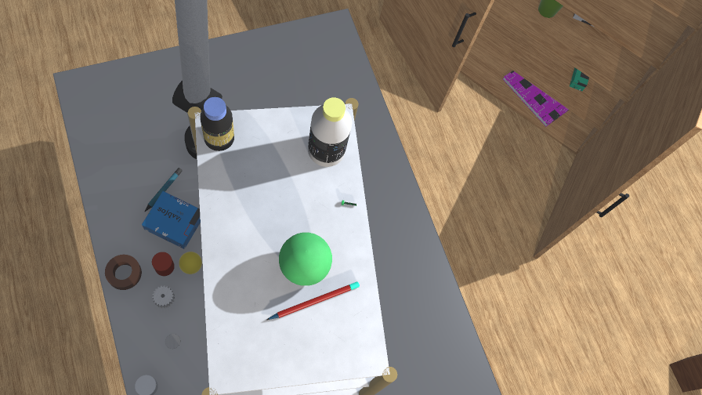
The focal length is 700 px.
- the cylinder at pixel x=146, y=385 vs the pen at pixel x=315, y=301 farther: the cylinder
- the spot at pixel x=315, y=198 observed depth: 103.7 cm
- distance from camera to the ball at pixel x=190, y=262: 121.8 cm
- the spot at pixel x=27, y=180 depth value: 219.1 cm
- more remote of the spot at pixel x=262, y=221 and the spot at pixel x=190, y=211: the spot at pixel x=190, y=211
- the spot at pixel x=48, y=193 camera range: 218.3 cm
